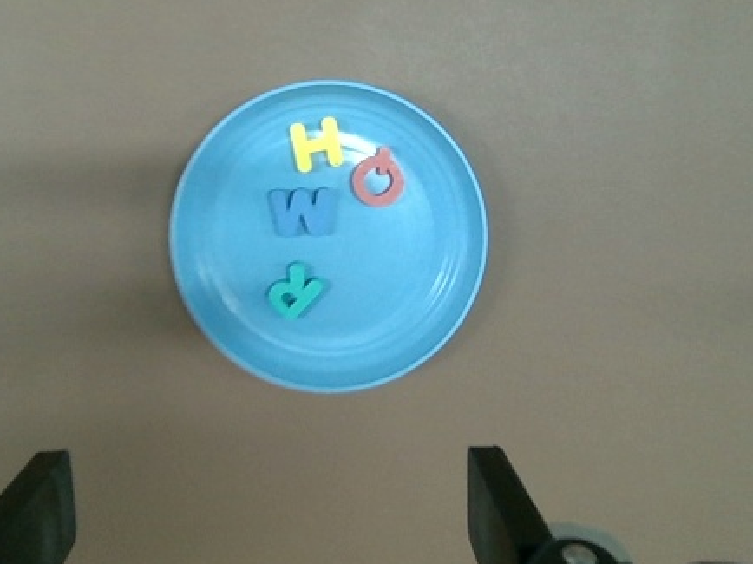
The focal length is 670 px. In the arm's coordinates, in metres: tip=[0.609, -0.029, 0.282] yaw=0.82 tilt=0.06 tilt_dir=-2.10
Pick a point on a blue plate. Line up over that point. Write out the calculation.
Blue plate: at (330, 214)
Going straight down, the gripper lands at: (321, 248)
Error right in the image ≈ 0.006 m
Error up in the image ≈ 0.022 m
Image right, in the arm's axes = (cos(yaw), sin(yaw)) = (cos(0.82), sin(0.82)) = (0.682, 0.731)
Image up, in the arm's axes = (-sin(yaw), cos(yaw)) = (-0.731, 0.682)
Move = error right × image right + error up × image up = 0.006 × (0.682, 0.731) + 0.022 × (-0.731, 0.682) = (-0.012, 0.019) m
Target = tip + move = (0.609, -0.029) + (-0.012, 0.019) = (0.597, -0.010) m
Length of the move = √((-0.012)² + 0.019²) = 0.022 m
Lined up already (within 0.02 m)? 0.022 ≥ 0.02, so no
